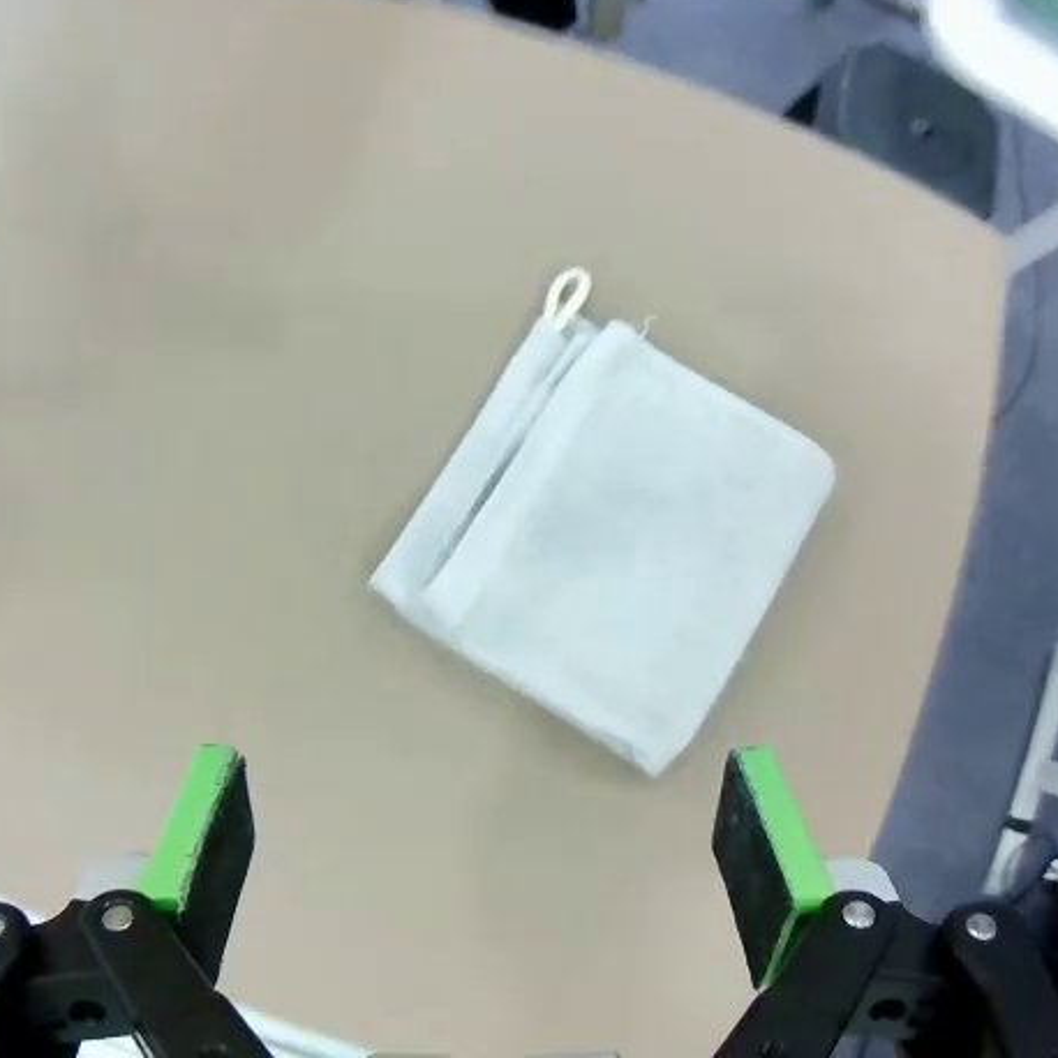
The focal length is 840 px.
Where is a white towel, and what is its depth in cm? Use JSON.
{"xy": [604, 544], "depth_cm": 40.1}
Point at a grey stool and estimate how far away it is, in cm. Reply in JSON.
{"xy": [885, 105], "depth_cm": 97.4}
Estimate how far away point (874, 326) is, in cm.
45.1
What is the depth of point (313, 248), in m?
0.434
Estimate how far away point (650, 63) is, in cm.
141.7
